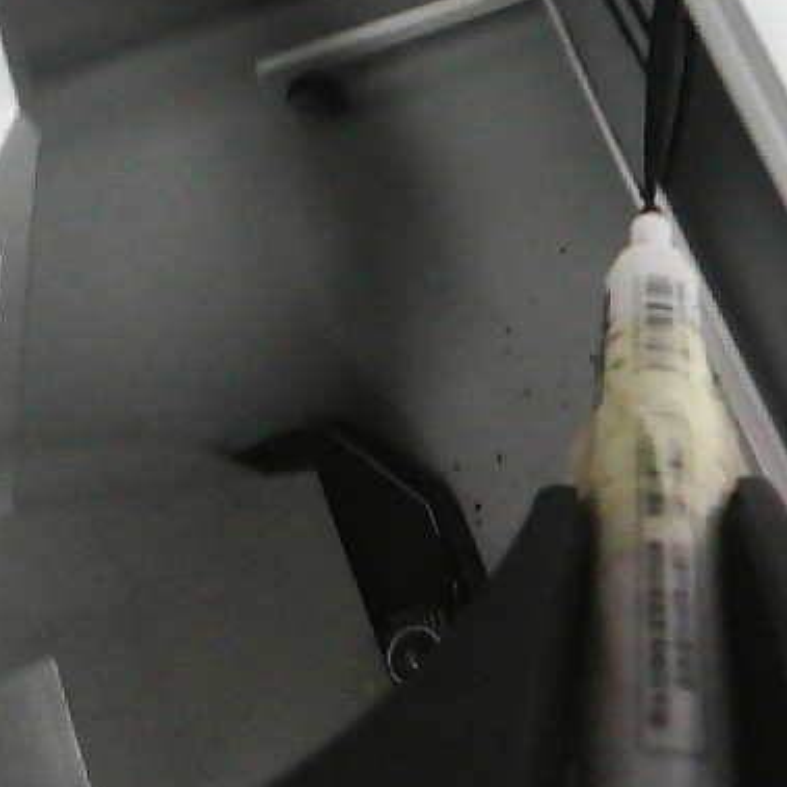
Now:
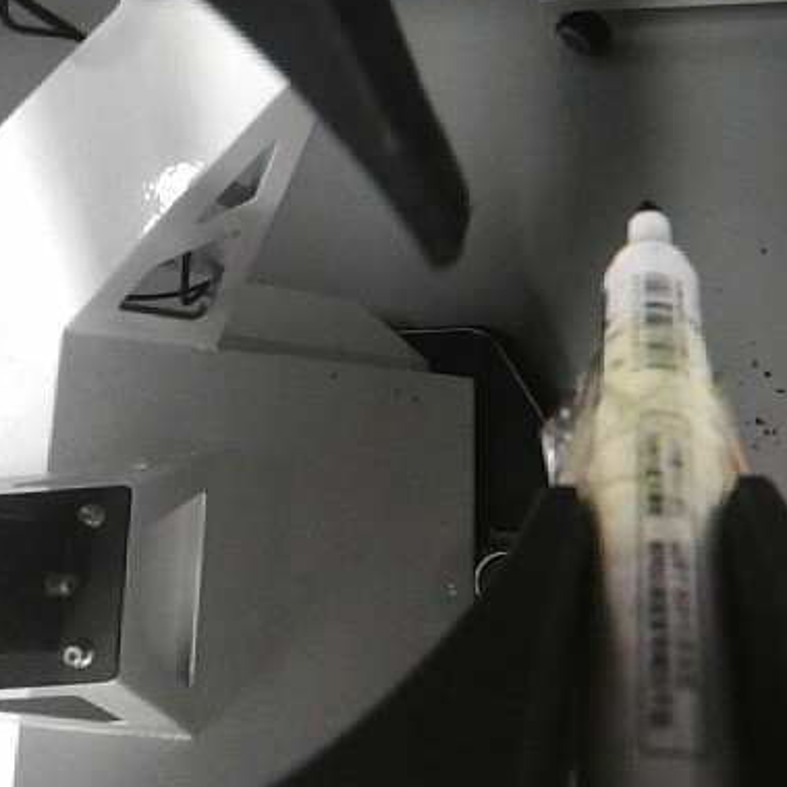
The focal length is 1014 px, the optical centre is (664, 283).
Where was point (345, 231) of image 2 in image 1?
[133, 376]
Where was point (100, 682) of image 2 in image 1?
out of view
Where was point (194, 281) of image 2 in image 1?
out of view
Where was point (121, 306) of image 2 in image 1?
out of view
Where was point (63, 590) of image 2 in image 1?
out of view
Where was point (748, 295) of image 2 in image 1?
[565, 294]
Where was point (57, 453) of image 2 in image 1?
out of view
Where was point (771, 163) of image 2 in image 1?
[542, 163]
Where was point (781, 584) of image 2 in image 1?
on the gripper
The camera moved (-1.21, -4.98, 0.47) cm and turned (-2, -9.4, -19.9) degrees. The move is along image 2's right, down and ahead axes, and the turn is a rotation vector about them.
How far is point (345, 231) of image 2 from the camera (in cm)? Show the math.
Match in image 1: (133, 376)
Lens distortion: small
Without the rotation = (133, 376) rotated by (2, 9.4, 19.9) degrees = (333, 190)
Parallax in y = 190 - 231 = -41 px
Pixels from centre = 190 - 283 = -93 px
Depth = (focal length · move down - pixels from centre · move ahead) / parallax = (1014 · (-4.98) - (-93) · 0.47) / (-41) = (-5049.72 - (-43.71)) / (-41) = -5006.01 / (-41) = 122.1 cm
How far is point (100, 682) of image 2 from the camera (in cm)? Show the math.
Match in image 1: out of view, so can't triangulate
Estimated depth ≈ 37.4 cm
